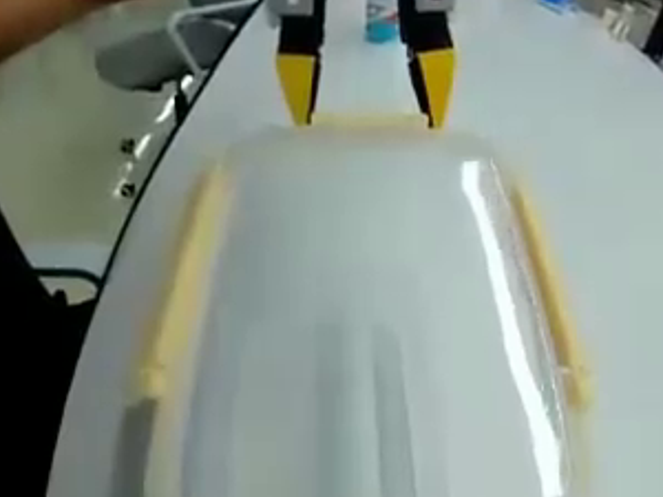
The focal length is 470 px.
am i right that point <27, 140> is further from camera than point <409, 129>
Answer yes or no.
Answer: yes
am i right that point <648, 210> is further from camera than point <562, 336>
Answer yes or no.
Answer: yes
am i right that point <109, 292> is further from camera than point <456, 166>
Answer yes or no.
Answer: yes
